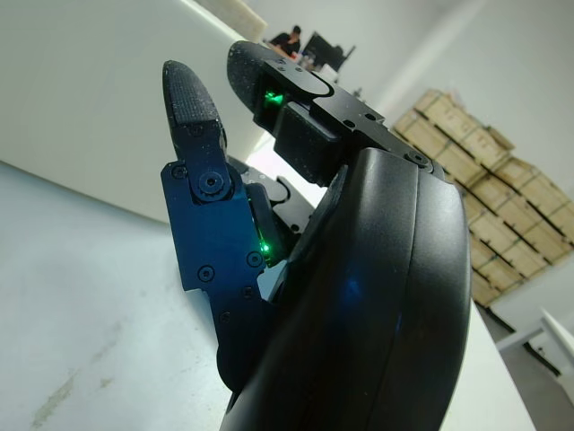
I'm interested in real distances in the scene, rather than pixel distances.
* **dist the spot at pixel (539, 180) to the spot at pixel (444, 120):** 42 in.
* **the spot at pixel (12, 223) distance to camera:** 7 in.
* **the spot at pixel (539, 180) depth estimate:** 103 in.
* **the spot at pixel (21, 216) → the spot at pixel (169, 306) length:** 4 in.
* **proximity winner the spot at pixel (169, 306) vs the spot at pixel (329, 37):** The spot at pixel (169, 306).
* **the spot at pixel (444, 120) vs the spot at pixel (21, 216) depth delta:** 108 in.
